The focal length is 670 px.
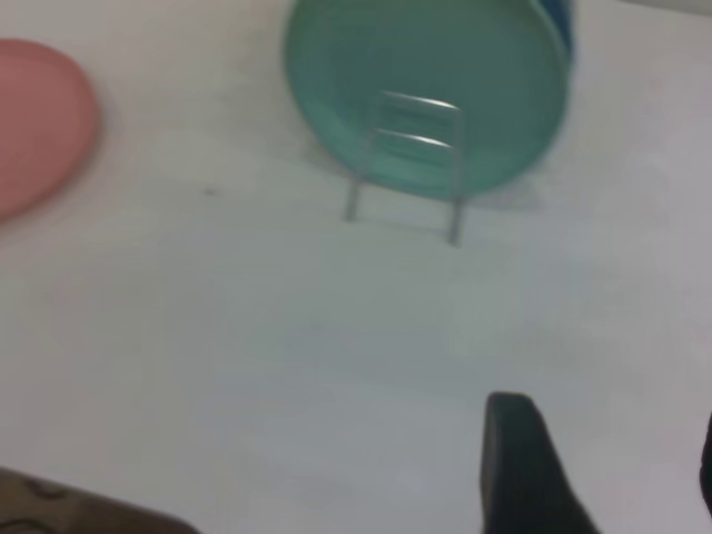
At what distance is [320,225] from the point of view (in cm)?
53.7

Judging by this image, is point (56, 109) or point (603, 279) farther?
point (56, 109)

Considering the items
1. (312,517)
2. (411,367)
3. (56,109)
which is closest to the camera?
(312,517)

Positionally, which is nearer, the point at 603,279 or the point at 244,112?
the point at 603,279

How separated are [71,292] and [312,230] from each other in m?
0.184

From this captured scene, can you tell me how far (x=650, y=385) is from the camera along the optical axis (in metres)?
0.466

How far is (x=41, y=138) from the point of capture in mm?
574

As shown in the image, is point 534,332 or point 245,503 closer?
point 245,503

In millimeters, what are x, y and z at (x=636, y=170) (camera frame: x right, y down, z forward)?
(238, -85, 567)

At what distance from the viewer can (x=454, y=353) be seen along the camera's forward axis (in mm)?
478

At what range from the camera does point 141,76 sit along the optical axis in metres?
0.621

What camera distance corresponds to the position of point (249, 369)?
471 mm

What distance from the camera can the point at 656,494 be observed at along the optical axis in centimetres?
42.7

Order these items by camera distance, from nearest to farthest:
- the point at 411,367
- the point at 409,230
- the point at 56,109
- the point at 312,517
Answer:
the point at 312,517, the point at 411,367, the point at 409,230, the point at 56,109

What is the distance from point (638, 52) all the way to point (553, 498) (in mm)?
647

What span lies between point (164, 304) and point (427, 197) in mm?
223

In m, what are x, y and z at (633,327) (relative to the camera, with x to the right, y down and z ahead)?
(0.203, 0.039, 0.489)

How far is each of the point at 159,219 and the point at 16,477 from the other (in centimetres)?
21.1

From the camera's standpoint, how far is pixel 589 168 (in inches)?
22.37

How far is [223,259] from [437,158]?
0.187 metres

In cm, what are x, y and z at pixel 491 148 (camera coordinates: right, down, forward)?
(10.8, -9.5, 51.9)

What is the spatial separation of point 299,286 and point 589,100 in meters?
0.316

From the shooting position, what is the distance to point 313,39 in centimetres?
49.3
